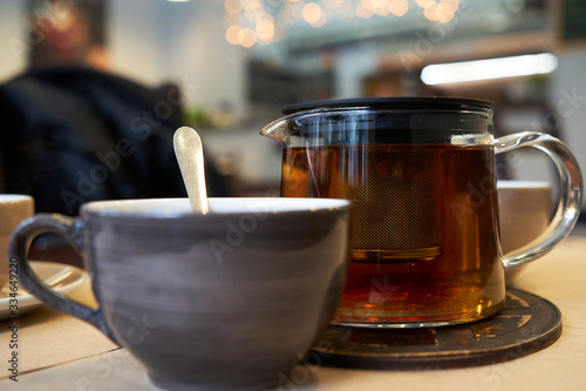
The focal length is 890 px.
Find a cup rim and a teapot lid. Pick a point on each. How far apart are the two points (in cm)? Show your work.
Cup rim: at (215, 207), depth: about 42.7 cm
Teapot lid: at (393, 103), depth: about 41.7 cm
Offset across the image: about 9.7 cm
Depth offset = 42.7 - 41.7 = 1.0 cm
Total distance = sqrt(offset across the image^2 + depth offset^2) = sqrt(9.7^2 + 1.0^2) = 9.8 cm
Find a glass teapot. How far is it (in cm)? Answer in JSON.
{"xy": [417, 201], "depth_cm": 41.9}
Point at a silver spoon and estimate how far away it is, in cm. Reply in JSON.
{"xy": [191, 167], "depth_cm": 42.5}
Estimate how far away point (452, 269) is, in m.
0.43
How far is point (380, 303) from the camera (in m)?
0.41
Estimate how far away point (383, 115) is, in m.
0.42
